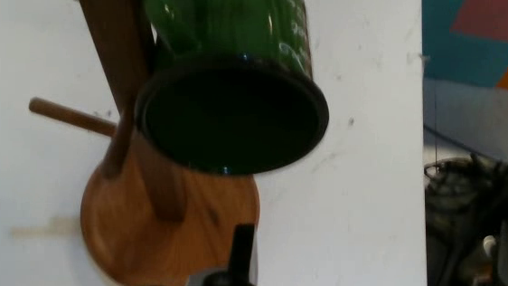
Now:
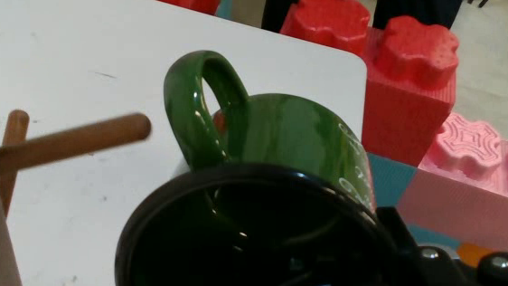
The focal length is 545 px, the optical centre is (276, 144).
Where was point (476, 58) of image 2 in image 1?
out of view
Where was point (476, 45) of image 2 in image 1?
out of view
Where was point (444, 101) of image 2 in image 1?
out of view
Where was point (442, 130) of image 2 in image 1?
out of view
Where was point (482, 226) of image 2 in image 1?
out of view
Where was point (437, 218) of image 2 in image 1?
[497, 24]
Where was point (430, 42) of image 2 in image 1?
out of view
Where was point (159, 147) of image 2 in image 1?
out of view
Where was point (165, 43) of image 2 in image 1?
out of view
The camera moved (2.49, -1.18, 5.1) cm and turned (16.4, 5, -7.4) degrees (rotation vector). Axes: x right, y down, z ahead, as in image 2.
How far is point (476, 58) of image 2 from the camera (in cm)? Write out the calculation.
In image 1: out of view, so can't triangulate
Depth ≈ 198.4 cm
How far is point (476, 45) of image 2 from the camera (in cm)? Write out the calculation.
In image 1: out of view, so can't triangulate
Depth ≈ 204.4 cm
